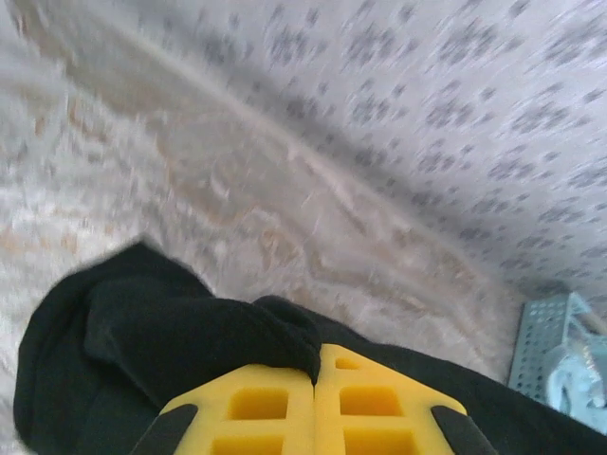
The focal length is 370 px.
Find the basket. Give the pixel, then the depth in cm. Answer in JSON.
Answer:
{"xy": [560, 346], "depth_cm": 57.3}

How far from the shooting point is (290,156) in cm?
47.9

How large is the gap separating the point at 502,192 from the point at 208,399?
0.509 meters

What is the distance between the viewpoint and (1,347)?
294 mm

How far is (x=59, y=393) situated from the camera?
0.162 m

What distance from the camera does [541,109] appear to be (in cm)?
36.0

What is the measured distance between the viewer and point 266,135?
1.532ft

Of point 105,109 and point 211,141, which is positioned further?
point 211,141

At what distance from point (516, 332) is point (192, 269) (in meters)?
0.583

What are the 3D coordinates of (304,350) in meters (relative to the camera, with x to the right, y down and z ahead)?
(-0.001, 0.026, 0.078)

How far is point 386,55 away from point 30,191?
13.78 inches

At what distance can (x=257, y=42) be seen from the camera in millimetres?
391

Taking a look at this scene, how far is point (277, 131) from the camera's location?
0.476m

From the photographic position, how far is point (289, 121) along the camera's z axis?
18.92 inches

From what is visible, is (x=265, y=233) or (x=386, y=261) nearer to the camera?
(x=265, y=233)

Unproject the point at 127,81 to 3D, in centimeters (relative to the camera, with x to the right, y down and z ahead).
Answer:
(-19.0, -15.5, 38.9)

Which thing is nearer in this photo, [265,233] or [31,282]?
[31,282]

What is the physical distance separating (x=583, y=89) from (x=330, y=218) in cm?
29.4
